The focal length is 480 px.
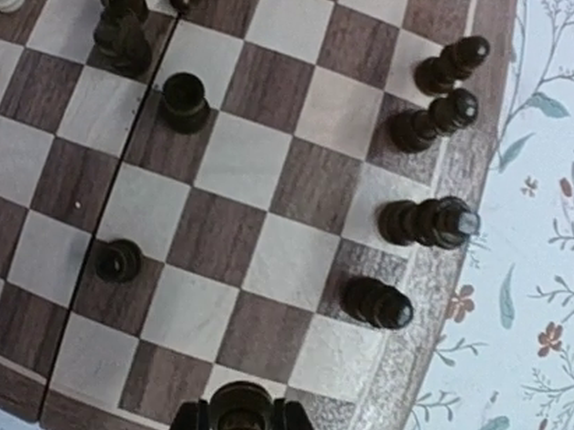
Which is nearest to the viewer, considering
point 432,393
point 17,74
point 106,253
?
point 106,253

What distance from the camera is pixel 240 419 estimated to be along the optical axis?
0.284ft

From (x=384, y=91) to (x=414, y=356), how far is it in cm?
10.8

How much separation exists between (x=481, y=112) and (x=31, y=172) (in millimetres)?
188

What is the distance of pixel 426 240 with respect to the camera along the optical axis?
15.1 cm

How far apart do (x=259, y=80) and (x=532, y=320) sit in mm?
178

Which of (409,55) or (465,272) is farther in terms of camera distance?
(465,272)

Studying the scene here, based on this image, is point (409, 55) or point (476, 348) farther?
point (476, 348)

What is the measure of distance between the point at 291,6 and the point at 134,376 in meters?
0.159

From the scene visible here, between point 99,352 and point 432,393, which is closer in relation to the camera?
point 99,352

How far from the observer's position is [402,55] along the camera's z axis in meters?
0.188

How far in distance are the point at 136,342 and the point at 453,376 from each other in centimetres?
14.6

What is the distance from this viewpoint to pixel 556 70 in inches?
8.95

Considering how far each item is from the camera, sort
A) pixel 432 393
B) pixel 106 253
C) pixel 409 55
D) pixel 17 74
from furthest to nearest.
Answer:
1. pixel 432 393
2. pixel 409 55
3. pixel 17 74
4. pixel 106 253

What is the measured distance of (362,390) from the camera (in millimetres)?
182

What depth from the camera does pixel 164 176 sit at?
6.79 inches

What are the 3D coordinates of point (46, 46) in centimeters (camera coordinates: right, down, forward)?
(-9.7, -6.8, 16.7)

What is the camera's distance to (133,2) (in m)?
0.154

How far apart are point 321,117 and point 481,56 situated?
6.5cm

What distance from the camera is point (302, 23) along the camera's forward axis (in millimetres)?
182

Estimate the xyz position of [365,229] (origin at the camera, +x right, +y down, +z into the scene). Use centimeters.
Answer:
(3.0, 0.6, 18.3)

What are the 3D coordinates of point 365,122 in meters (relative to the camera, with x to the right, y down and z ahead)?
(0.031, -0.036, 0.184)

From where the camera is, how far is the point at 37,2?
0.167 metres
